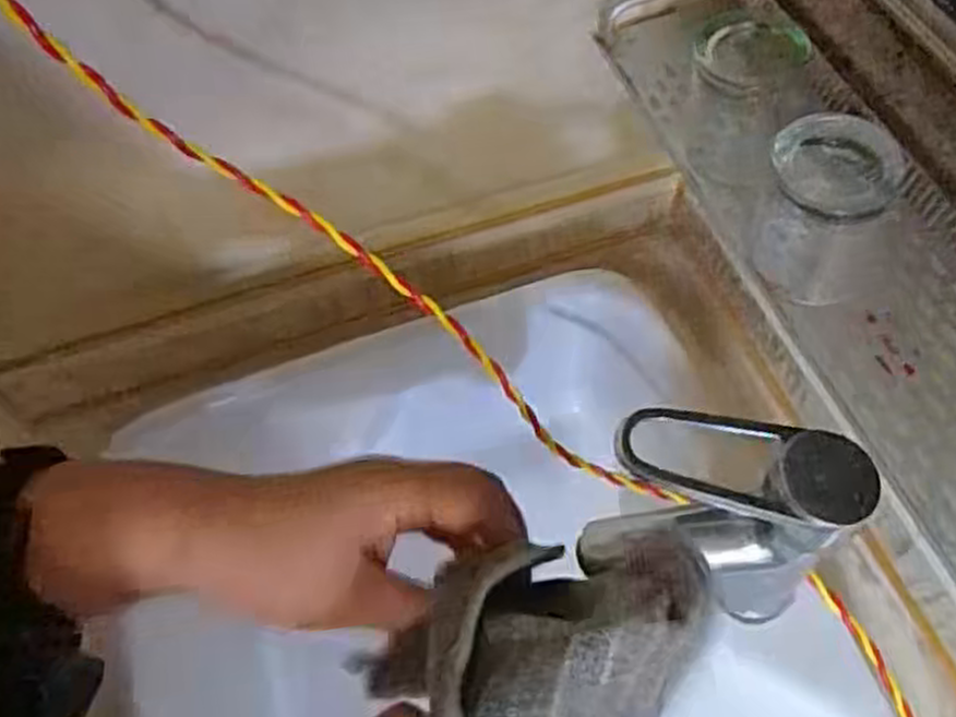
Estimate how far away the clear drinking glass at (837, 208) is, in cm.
44.9
